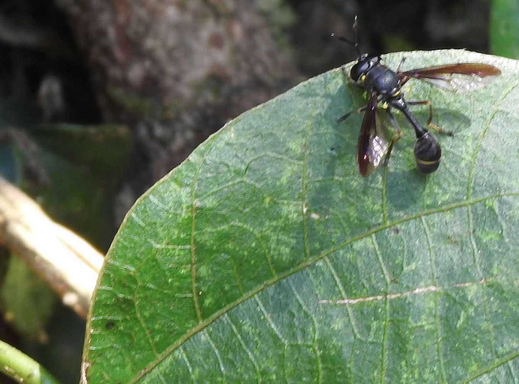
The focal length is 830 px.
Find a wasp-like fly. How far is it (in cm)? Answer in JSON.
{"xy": [394, 98], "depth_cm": 9.7}
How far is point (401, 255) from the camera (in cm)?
8.5
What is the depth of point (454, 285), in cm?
8.4
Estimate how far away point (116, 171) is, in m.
0.130
